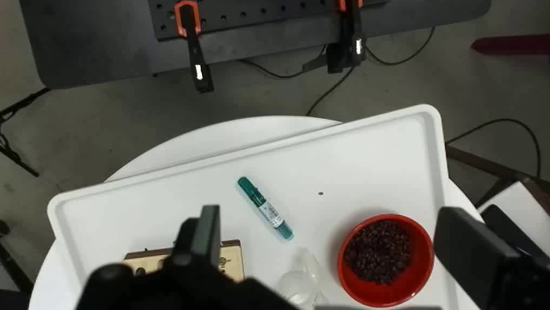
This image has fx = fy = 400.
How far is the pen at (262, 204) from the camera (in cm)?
68.4
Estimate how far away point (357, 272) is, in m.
0.711
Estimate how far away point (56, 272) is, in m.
0.702
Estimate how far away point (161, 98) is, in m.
1.424
